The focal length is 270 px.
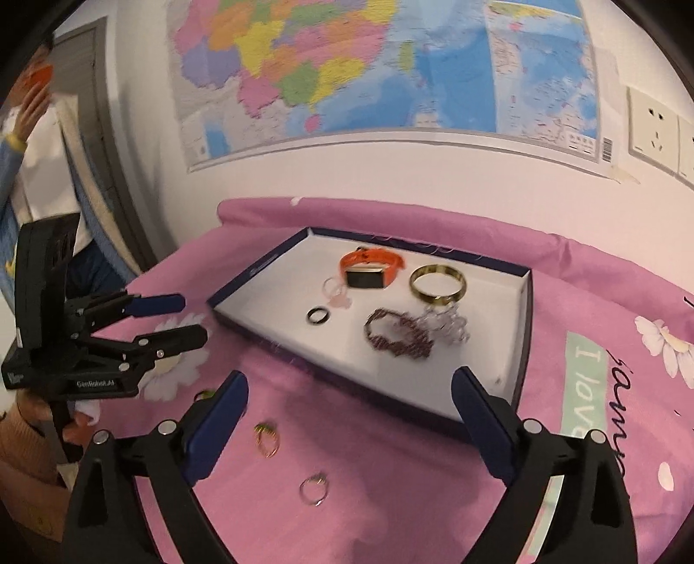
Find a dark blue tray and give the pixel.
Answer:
(278, 343)

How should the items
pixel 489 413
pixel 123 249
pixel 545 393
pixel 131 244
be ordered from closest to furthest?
pixel 489 413, pixel 545 393, pixel 123 249, pixel 131 244

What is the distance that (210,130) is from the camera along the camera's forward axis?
48.4 cm

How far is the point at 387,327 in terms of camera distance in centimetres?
23.9

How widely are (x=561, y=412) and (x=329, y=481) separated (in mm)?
177

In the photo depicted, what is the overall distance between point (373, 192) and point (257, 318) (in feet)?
0.834

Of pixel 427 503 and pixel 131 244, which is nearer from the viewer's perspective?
pixel 427 503

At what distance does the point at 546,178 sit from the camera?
22.9 centimetres

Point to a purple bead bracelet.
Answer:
[397, 334]

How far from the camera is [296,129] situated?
38.0 centimetres

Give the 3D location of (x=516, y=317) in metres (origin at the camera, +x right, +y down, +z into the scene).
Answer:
(0.163, 0.017, 0.221)

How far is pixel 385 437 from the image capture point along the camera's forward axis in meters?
0.162

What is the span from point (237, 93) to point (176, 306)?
45.9 centimetres

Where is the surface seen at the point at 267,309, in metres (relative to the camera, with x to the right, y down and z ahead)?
(-0.089, 0.010, 0.284)

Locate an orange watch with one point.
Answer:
[369,267]

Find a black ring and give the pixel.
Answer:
(318, 316)

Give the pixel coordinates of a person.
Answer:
(31, 143)

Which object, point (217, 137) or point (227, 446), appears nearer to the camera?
point (227, 446)

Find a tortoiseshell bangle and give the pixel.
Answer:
(438, 284)

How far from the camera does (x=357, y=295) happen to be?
0.281 meters

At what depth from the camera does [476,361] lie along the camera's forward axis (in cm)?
19.6

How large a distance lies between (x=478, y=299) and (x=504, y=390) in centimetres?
10.7

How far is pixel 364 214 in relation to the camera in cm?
38.9
